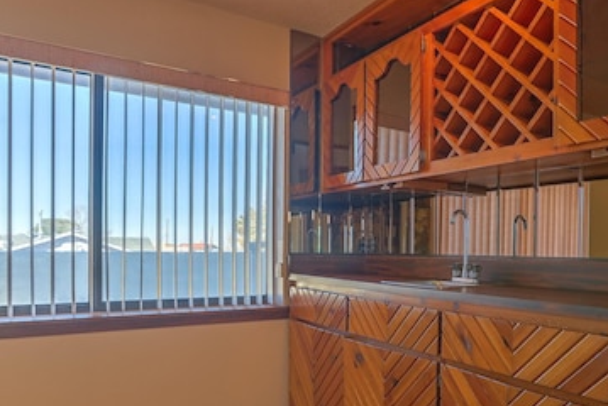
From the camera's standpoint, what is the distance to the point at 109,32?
2556 millimetres

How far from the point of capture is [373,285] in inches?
76.0

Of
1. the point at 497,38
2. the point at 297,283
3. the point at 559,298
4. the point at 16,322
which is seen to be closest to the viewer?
the point at 559,298

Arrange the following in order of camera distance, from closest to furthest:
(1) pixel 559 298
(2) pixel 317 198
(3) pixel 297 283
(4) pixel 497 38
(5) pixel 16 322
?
(1) pixel 559 298, (4) pixel 497 38, (5) pixel 16 322, (3) pixel 297 283, (2) pixel 317 198

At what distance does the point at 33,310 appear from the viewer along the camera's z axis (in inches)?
91.7

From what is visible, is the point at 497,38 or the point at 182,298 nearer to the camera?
the point at 497,38

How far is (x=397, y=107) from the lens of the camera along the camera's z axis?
2.41 m

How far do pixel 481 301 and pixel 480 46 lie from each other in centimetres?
105

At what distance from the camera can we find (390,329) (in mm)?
1833

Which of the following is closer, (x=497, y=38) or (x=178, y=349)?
(x=497, y=38)

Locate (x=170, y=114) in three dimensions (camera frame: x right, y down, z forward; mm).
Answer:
(-639, -425, 2638)

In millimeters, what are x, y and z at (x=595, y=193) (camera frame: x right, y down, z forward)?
(1133, -40, 1787)

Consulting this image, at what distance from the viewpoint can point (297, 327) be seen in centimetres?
264

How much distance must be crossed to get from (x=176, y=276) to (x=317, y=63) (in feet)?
5.08

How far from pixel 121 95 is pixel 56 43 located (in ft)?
1.02

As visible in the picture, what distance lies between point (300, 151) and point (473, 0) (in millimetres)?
1441

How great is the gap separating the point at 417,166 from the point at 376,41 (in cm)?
113

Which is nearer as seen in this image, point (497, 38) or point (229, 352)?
point (497, 38)

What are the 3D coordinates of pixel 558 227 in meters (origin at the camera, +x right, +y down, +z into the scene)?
(1.04, 0.10, 1.88)

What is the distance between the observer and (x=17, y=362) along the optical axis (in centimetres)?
224

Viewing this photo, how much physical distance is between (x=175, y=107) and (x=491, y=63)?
155 cm

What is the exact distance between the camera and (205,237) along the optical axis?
2.66 metres

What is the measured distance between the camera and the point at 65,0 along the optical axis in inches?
98.2
